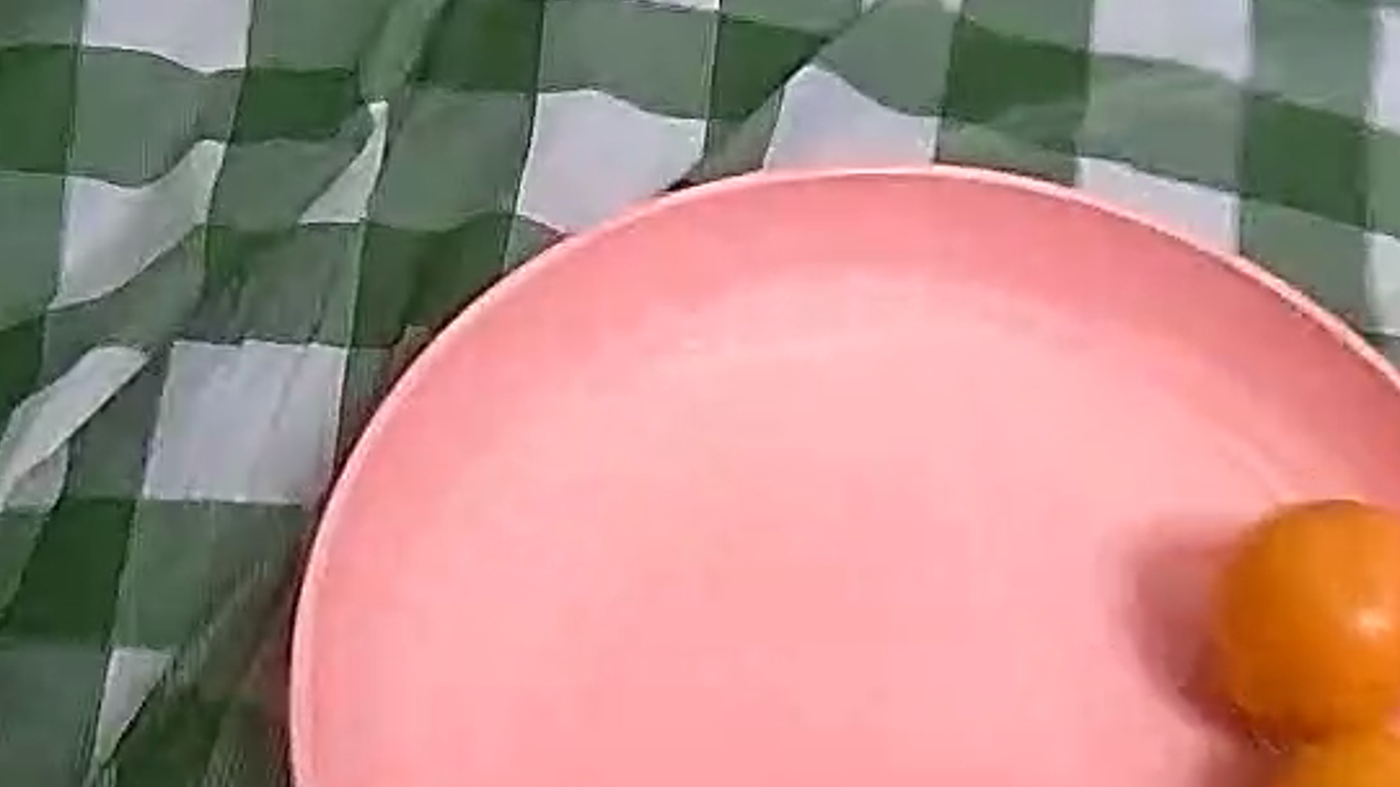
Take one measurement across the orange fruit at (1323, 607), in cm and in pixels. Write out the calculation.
True span ≈ 3.5 cm
Opposite edges: (1309, 502), (1340, 730)
Span in pixels = sqrt((1340 - 1309)^2 + (730 - 502)^2) = 230 px
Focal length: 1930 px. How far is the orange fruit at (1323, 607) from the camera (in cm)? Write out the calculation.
Distance = focal length * true span / span in pixels = 1930 * 3.5 / 230 = 29.4 cm
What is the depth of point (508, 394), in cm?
29.1
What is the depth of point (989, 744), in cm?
28.7
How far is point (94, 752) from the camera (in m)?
0.26
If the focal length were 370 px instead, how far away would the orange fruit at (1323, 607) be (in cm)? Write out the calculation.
Distance = focal length * true span / span in pixels = 370 * 3.5 / 230 = 5.6 cm
